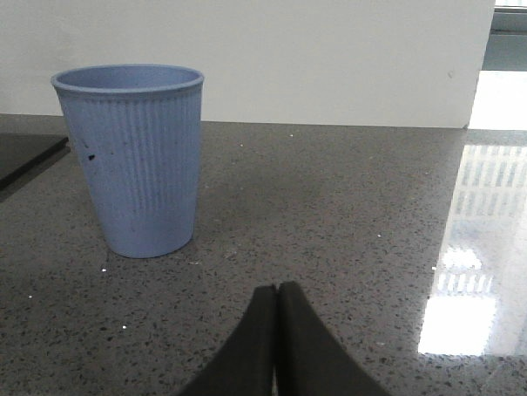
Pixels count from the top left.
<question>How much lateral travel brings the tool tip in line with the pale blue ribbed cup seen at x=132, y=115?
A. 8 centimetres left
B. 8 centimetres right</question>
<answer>A</answer>
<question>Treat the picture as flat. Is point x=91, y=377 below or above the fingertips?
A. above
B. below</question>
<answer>B</answer>
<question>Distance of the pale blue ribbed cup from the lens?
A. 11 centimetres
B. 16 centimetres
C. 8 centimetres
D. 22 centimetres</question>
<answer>D</answer>
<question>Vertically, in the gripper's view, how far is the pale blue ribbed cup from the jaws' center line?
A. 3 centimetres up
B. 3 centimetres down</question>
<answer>A</answer>
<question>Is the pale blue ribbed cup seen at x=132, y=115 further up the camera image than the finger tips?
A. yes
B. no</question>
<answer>A</answer>
